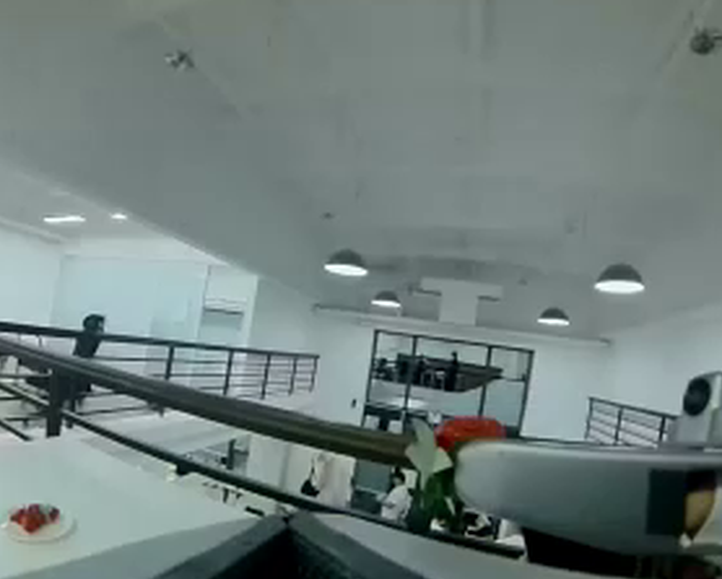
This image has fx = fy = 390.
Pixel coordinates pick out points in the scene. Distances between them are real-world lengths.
The segment joining pixel (281, 58) and pixel (377, 362) has a length of 6.69 m.
In this image, the depth of pixel (505, 66) is roughly 3.34 m.
Pixel (32, 167) sits 2.26 m from the camera.
From pixel (481, 53) to pixel (505, 66) it is 0.26 m.
The camera is separated from pixel (546, 299) by 7.80 m.
